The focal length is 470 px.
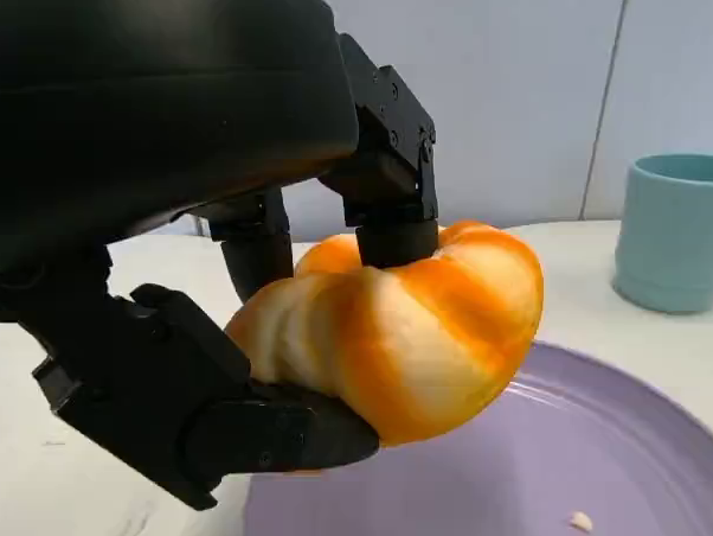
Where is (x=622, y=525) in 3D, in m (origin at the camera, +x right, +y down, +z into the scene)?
(0.106, 0.103, 0.181)

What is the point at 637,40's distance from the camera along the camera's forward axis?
360mm

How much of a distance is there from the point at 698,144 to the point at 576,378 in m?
0.31

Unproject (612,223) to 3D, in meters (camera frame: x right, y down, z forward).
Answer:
(0.245, -0.043, 0.439)

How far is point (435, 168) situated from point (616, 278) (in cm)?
17.8

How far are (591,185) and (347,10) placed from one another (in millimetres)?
266

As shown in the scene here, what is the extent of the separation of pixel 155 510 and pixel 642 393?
236 millimetres

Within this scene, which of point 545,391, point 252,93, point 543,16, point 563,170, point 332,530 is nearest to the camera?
point 252,93

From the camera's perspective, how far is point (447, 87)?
0.39 m

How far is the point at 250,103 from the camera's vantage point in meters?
0.07

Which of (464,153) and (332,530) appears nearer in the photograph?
(332,530)

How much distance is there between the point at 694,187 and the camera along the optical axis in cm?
26.3

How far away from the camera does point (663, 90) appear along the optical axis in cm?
37.9

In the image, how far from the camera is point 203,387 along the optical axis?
0.282 feet

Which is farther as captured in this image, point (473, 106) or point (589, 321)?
point (473, 106)

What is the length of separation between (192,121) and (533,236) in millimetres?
408

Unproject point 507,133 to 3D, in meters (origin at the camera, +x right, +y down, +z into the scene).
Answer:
(0.132, -0.118, 0.408)

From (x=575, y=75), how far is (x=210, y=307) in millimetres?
356

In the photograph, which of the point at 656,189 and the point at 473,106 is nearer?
the point at 656,189

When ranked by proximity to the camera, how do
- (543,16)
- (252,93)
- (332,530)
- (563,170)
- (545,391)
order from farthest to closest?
(563,170) → (543,16) → (545,391) → (332,530) → (252,93)

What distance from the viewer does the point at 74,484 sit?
0.776 feet

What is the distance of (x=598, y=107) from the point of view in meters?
0.39

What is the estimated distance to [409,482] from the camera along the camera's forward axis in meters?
0.21
